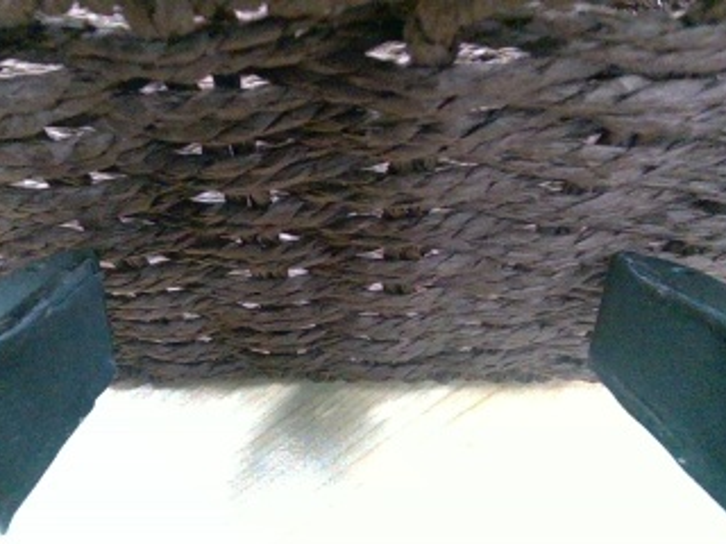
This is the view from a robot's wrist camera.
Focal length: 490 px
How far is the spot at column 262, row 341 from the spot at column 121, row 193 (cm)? around 5.5 cm
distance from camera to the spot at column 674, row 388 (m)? around 0.074 m
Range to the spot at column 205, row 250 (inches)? around 3.6 in
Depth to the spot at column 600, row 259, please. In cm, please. around 8.6 cm
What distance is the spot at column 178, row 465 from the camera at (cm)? around 13.5 cm
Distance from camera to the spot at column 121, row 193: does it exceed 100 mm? no
